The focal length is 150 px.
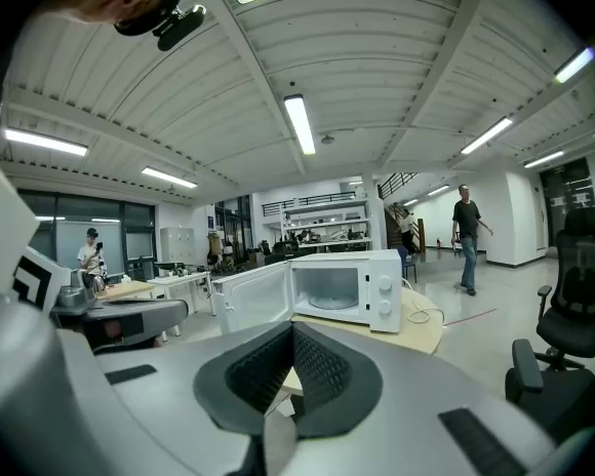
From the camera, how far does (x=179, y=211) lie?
154.05 inches

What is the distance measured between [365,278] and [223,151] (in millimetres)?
3065

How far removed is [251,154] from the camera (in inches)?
108.33

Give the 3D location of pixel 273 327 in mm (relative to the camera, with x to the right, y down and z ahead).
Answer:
(-16, 59, 93)

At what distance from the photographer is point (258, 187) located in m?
4.01

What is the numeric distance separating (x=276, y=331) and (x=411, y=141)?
3.88m

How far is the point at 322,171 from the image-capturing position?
3.71 metres

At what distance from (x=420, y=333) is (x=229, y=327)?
58.7 centimetres

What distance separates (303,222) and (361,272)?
3155 millimetres

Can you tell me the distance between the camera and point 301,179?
12.528ft

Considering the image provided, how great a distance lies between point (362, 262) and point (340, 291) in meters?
0.34

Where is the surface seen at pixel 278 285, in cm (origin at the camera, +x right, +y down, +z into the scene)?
(-7.5, 18.8, 59.3)

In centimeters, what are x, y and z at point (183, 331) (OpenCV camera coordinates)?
(-172.6, 140.3, 179.4)

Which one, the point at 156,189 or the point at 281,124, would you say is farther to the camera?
the point at 156,189

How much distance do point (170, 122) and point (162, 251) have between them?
10.759ft

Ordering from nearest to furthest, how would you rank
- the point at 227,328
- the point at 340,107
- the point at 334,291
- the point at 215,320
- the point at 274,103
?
the point at 227,328, the point at 334,291, the point at 274,103, the point at 340,107, the point at 215,320

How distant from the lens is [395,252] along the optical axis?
0.53 meters

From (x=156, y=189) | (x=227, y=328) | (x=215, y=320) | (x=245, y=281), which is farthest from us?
(x=156, y=189)

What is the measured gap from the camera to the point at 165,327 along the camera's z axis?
111 mm

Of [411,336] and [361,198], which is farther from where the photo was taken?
[361,198]

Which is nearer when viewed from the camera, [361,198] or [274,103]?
[274,103]

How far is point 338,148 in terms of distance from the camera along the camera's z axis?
2883 mm

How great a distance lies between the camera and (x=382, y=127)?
6.832 ft
